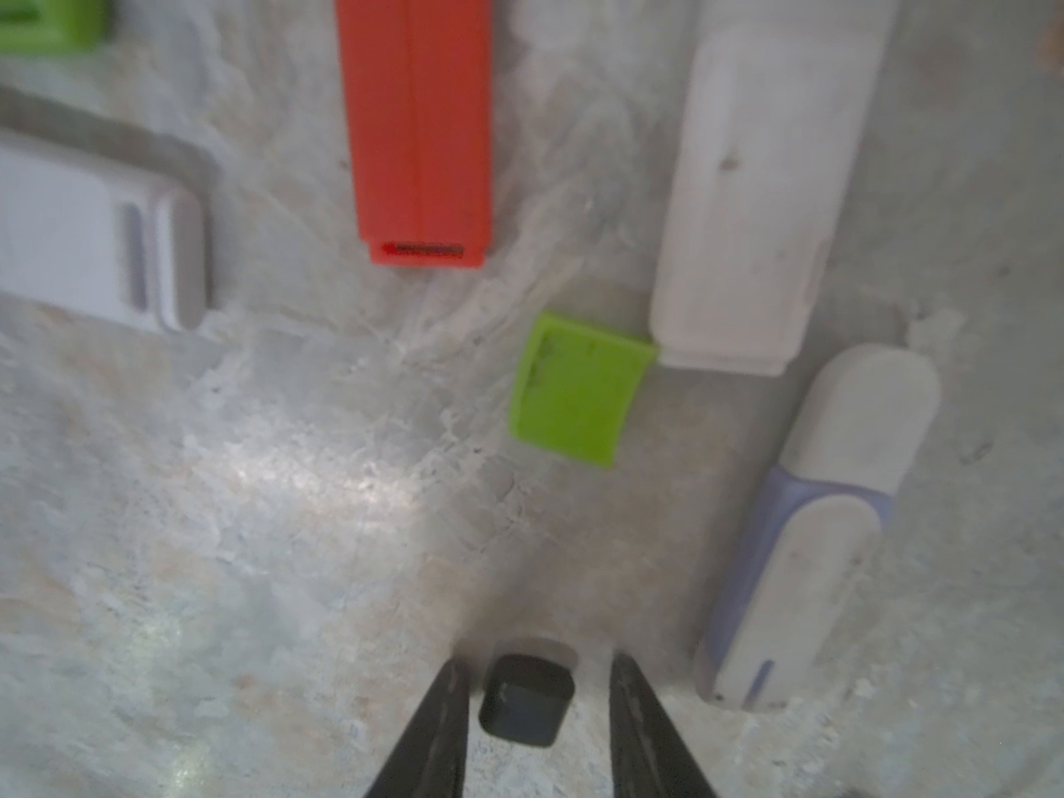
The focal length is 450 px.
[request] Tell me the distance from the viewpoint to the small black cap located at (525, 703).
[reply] 9.1 cm
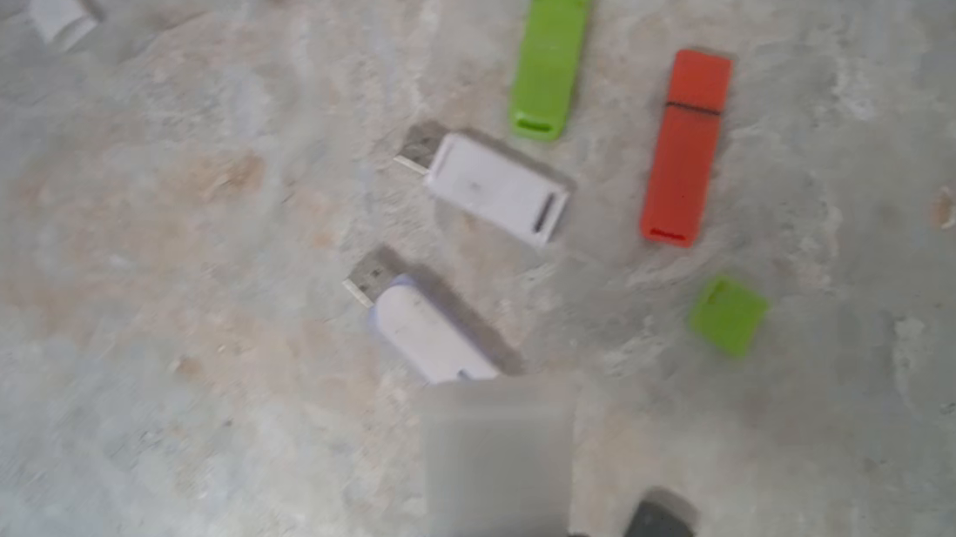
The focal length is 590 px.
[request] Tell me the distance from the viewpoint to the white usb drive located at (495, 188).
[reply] 18.7 cm
